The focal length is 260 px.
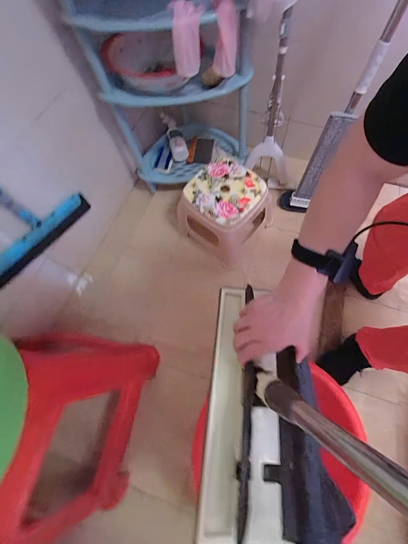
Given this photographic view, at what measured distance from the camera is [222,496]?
37.4 centimetres

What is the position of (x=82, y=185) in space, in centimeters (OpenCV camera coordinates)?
(-47.3, -36.1, 103.4)

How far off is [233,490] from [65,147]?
1.059 m

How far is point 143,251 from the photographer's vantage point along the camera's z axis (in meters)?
1.107

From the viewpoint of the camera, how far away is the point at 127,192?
45.15 inches

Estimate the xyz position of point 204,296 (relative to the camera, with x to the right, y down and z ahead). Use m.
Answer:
(0.010, 0.069, 0.990)

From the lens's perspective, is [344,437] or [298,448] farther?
[298,448]

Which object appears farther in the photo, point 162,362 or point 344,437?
point 162,362

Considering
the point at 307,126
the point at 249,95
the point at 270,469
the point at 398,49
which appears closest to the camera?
the point at 270,469

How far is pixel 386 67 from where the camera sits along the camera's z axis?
0.527 m

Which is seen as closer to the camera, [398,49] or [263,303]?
[263,303]

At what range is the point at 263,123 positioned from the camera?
0.883m

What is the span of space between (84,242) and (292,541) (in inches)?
40.45

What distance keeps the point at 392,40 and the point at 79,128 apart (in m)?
0.982

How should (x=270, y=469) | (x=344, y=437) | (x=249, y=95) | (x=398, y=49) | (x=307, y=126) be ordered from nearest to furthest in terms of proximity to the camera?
1. (x=344, y=437)
2. (x=270, y=469)
3. (x=398, y=49)
4. (x=249, y=95)
5. (x=307, y=126)

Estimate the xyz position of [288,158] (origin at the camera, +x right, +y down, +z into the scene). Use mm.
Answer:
(386, -529, 1058)

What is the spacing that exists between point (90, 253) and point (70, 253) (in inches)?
2.51

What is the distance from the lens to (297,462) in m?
0.384

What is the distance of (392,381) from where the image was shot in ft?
2.833

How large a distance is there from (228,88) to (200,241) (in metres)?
0.523

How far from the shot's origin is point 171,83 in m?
0.693

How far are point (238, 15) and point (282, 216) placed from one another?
0.688 meters

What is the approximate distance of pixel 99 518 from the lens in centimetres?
82.1
